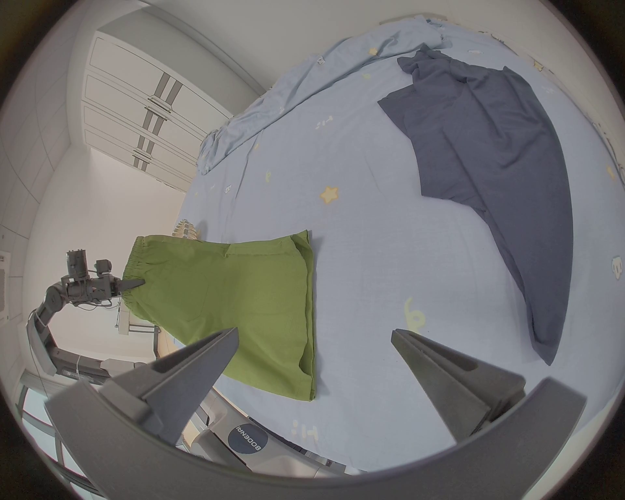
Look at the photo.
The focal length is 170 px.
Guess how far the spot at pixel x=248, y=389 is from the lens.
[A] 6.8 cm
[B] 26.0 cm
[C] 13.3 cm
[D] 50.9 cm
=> B
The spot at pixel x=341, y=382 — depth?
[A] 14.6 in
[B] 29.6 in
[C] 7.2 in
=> C
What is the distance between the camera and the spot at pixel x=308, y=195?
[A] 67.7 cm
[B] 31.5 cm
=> B
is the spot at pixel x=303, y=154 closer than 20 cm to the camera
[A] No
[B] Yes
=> A
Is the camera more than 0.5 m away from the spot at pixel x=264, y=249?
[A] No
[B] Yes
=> A
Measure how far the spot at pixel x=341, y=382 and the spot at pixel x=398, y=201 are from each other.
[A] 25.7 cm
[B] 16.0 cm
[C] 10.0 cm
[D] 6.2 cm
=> A
